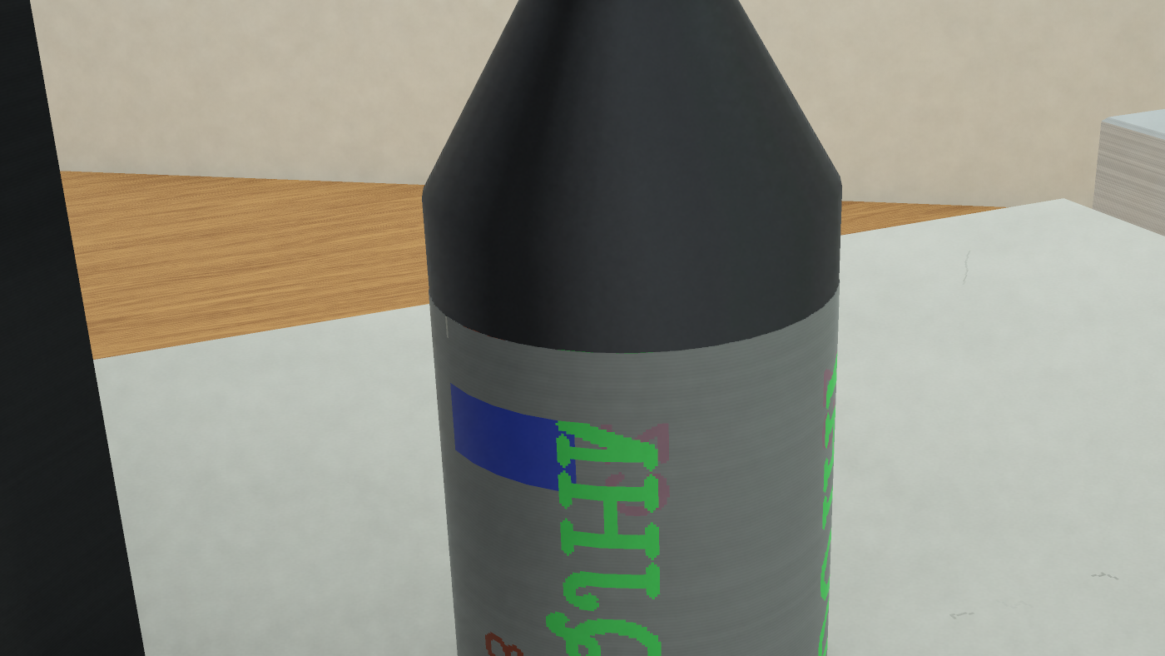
Depth comparison of the point at (x=582, y=5) and the point at (x=910, y=618): the farther is the point at (x=910, y=618).
Checking the point at (x=624, y=218) against the point at (x=813, y=500), the one with less depth is the point at (x=624, y=218).
The z-distance from the camera to the point at (x=231, y=22) is 298.7 centimeters.
The point at (x=91, y=414) lies at roughly 17.4 centimeters from the camera.
Measured in 3D, the distance from the point at (x=582, y=5) to the point at (x=810, y=410) is 6.0 centimeters.
The point at (x=810, y=410) appears at a camera distance of 18.7 centimeters.
